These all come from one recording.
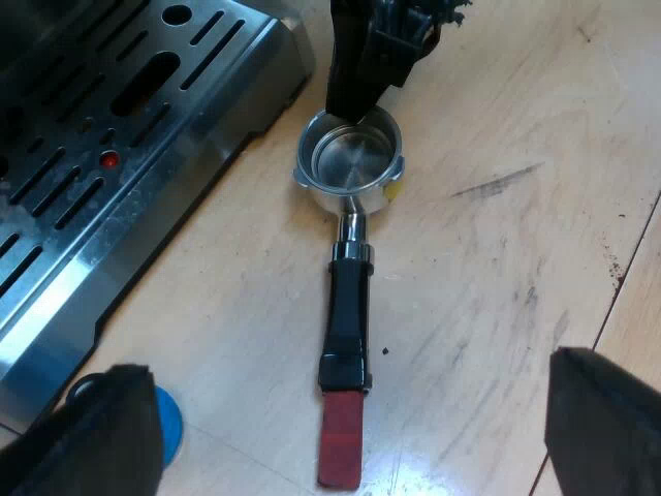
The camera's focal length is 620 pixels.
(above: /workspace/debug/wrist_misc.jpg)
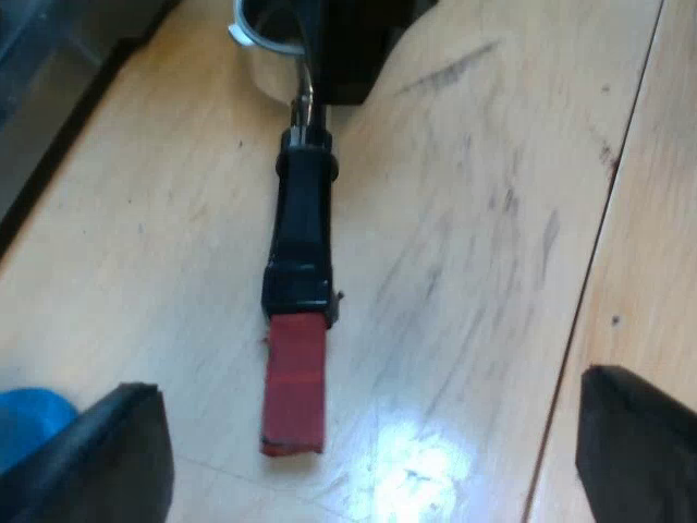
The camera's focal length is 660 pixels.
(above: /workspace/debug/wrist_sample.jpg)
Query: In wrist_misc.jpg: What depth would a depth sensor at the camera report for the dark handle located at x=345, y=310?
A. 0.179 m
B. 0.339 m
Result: B
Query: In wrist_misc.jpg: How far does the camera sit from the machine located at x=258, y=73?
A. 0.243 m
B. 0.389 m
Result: B
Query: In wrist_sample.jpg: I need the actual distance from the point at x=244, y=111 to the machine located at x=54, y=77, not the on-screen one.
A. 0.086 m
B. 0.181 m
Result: A
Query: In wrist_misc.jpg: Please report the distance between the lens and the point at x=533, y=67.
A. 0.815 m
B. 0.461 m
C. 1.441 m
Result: B
